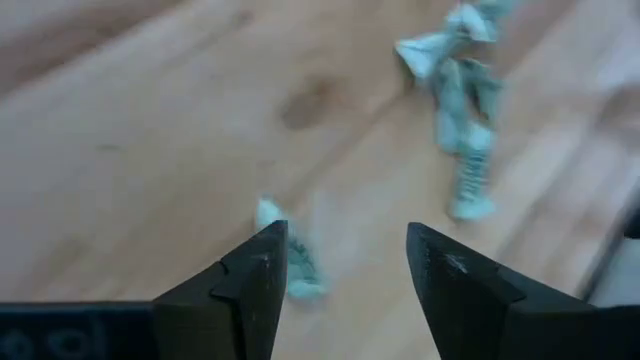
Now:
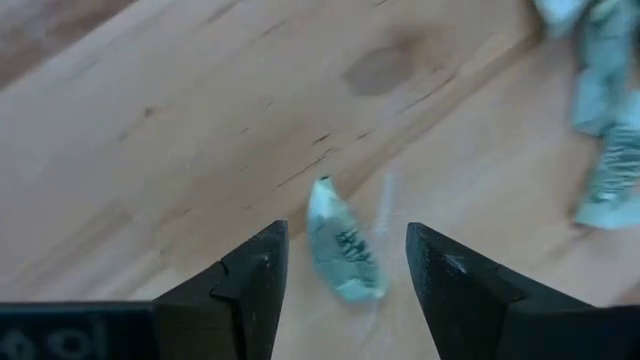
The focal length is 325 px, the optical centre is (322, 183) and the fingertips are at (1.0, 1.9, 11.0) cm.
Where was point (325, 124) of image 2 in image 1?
[264, 153]
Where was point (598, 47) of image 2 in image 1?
[447, 94]
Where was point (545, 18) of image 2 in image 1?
[413, 74]
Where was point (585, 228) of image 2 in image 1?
[456, 219]
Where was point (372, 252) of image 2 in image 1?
[310, 255]
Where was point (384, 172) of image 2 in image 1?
[313, 189]
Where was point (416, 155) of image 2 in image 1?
[336, 174]
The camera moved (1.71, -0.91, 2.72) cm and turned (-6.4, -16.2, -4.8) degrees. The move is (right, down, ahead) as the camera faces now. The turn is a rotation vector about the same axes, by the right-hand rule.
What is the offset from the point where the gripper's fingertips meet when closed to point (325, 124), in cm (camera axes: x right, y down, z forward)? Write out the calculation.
Match in image 1: (264, 153)
Lens distortion: small
Corrected for the turn = (264, 153) rotated by (6.4, 16.2, 4.8) degrees = (361, 115)
Parallax in x = 361 - 325 = 36 px
Pixels from centre = 361 - 322 = 39 px
Depth = (focal length * move right - pixels from centre * move ahead) / parallax = (325 * 1.71 - 39 * 2.72) / 36 = (555.75 - 106.08) / 36 = 449.67 / 36 = 12.5 cm
Right of the camera = (x - centre x) * depth / focal length = (325 - 322) * 12.5 / 325 = 0.1 cm
Down from the camera = (y - centre y) * depth / focal length = (124 - 183) * 12.5 / 325 = -2.3 cm
Offset = (right, down, depth) - fingertips = (0.1, -2.3, 12.5) - (1.0, 1.9, 11.0) = (-0.9, -4.2, 1.5) cm
Between the fingers? no
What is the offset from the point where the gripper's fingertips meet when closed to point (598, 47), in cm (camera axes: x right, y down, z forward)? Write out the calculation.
Match in image 1: (447, 94)
Lens distortion: small, but the parallax is too slight for a reliable depth
Depth ~ 13.4 cm
Right of the camera ~ 11.5 cm
Down from the camera ~ -5.7 cm
Offset = (right, down, depth) - fingertips = (11.5, -5.7, 13.4) - (1.0, 1.9, 11.0) = (10.5, -7.6, 2.4) cm
Between the fingers? no
